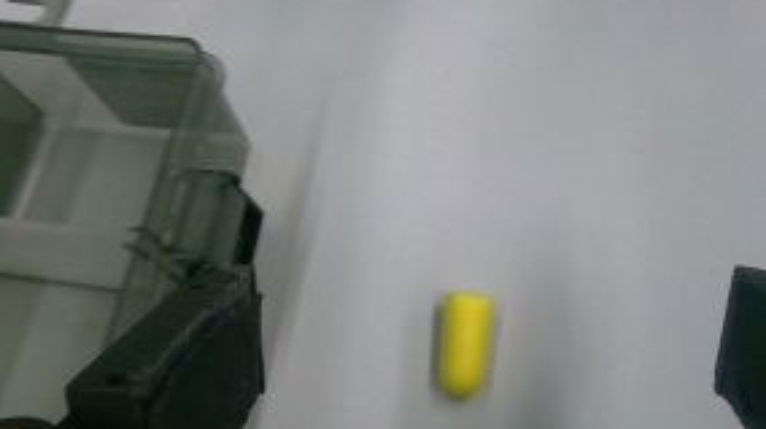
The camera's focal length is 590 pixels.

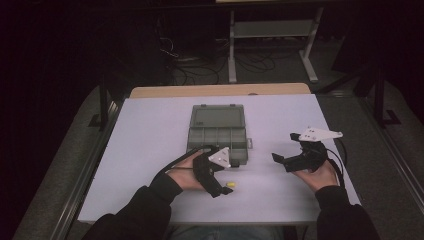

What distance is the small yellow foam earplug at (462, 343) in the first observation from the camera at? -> approx. 0.137 m
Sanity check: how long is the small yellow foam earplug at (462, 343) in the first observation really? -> approx. 0.025 m
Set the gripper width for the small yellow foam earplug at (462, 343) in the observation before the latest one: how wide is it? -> approx. 0.011 m
